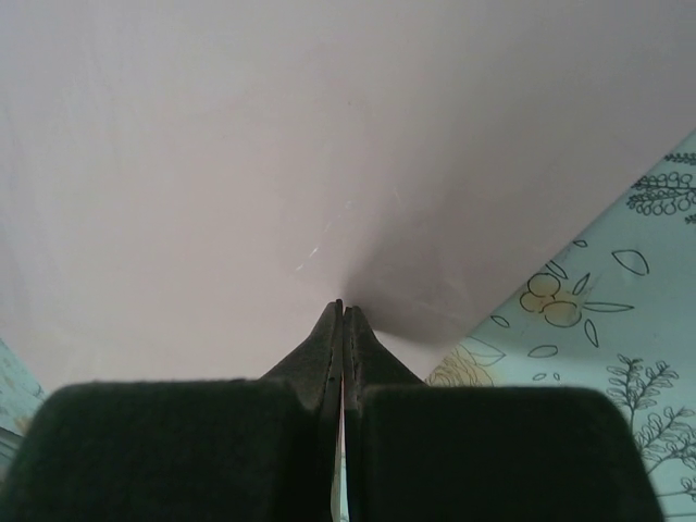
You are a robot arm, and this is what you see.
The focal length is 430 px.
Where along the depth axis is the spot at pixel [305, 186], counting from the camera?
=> roughly 14.4 centimetres
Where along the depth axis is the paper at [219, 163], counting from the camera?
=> roughly 15.9 centimetres
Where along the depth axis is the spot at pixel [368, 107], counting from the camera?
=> roughly 12.2 centimetres
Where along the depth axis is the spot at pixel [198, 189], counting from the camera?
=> roughly 17.0 centimetres
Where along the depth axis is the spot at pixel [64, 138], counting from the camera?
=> roughly 20.0 centimetres
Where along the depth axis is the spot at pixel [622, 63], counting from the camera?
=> roughly 9.0 centimetres
